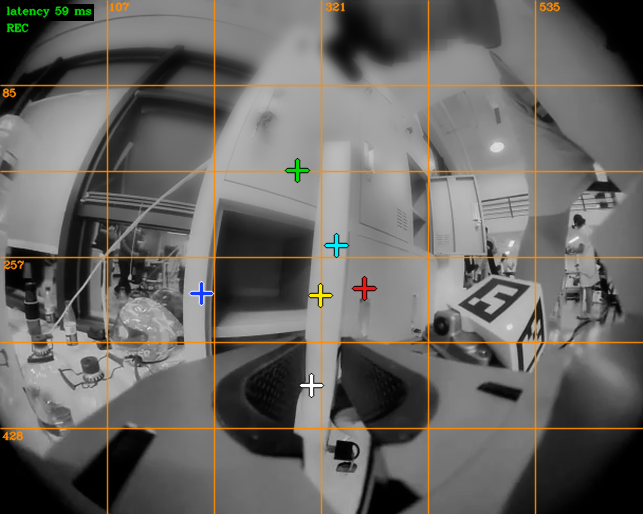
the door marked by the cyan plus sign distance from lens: 0.11 m
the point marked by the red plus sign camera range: 0.36 m
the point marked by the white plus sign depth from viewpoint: 0.10 m
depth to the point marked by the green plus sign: 0.28 m
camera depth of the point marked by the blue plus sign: 0.19 m
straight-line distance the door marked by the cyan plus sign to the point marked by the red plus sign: 0.28 m
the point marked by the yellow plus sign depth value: 0.11 m
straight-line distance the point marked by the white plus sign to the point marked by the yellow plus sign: 0.07 m
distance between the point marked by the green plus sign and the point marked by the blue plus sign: 0.26 m
